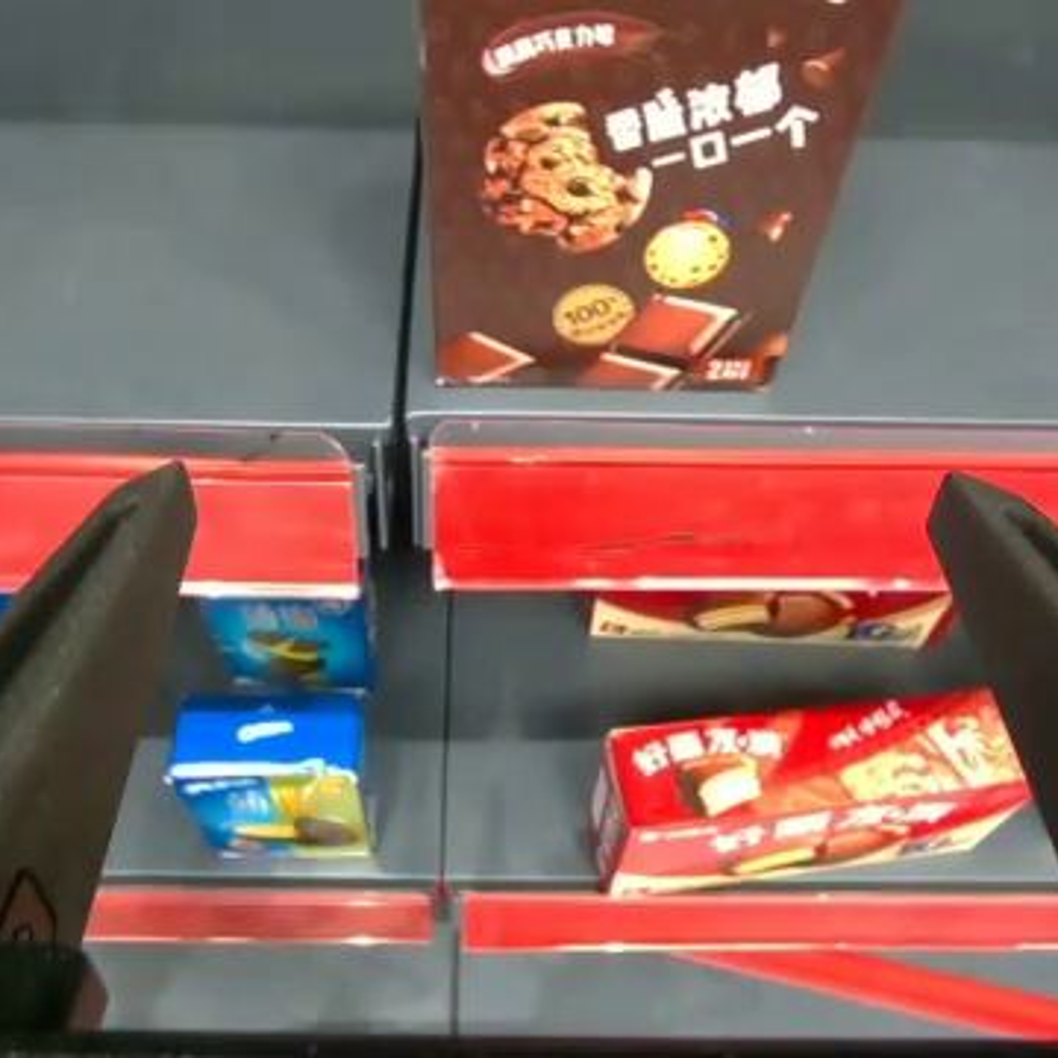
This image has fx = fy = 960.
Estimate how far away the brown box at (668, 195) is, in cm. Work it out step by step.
Actual size ≈ 8.9 cm
Edges: (427, 195), (833, 195)
Size in the image = 833 − 427 = 406 px
Distance from the camera = focal length × actual size ÷ size in the image = 960 × 8.9 ÷ 406 = 21.0 cm
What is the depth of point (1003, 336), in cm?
27.4
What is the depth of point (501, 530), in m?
0.256
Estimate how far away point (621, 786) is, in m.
0.505
